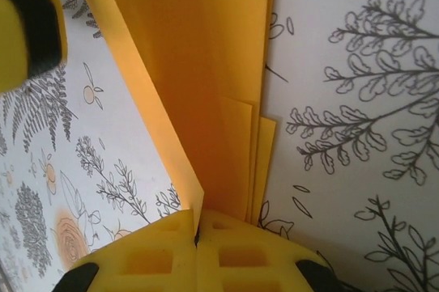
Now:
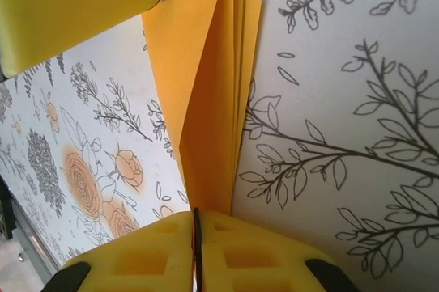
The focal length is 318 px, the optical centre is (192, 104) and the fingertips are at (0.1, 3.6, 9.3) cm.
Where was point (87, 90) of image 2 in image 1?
[92, 163]
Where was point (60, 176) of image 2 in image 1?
[49, 237]
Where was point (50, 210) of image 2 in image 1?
[32, 268]
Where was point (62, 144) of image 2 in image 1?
[57, 206]
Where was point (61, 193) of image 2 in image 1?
[48, 254]
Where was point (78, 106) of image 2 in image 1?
[80, 175]
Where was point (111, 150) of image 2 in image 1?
[111, 227]
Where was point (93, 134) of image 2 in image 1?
[93, 206]
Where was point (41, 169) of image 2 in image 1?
[29, 224]
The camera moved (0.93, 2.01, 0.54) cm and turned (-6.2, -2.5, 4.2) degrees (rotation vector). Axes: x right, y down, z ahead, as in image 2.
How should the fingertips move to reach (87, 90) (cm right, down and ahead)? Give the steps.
Same point in image 1: (92, 163)
Lens distortion: small
Without the rotation = (92, 163) rotated by (6.2, 2.5, -4.2) degrees = (112, 134)
Shift in y = 134 − 90 = 44 px
Pixels from centre = 134 − 104 = 30 px
Depth = (focal length × move down − pixels from centre × move ahead) ÷ shift = (318 × 2.01 − 30 × 0.54) ÷ 44 = (639.18 − 16.2) ÷ 44 = 622.98 ÷ 44 = 14.2 cm
Right of the camera = (x − centre x) × depth ÷ focal length = (87 − 192) × 14.2 ÷ 318 = -4.7 cm
Down from the camera = (y − centre y) × depth ÷ focal length = (90 − 104) × 14.2 ÷ 318 = -0.6 cm
Offset = (right, down, depth) − fingertips = (-4.7, -0.6, 14.2) − (0.1, 3.6, 9.3) = (-4.8, -4.2, 4.9) cm
Would closing now pinch that exact spot? no
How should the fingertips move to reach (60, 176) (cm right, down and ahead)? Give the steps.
Same point in image 1: (49, 237)
Lens distortion: small
Without the rotation = (49, 237) rotated by (6.2, 2.5, -4.2) degrees = (79, 205)
Shift in y = 205 − 176 = 29 px
Pixels from centre = 205 − 104 = 101 px
Depth = (focal length × move down − pixels from centre × move ahead) ÷ shift = (318 × 2.01 − 101 × 0.54) ÷ 29 = (639.18 − 54.54) ÷ 29 = 584.64 ÷ 29 = 20.2 cm
Right of the camera ≈ -8.5 cm
Down from the camera ≈ 4.6 cm
Offset = (right, down, depth) − fingertips = (-8.5, 4.6, 20.2) − (0.1, 3.6, 9.3) = (-8.6, 1.0, 10.9) cm
Would closing now pinch that exact spot? no
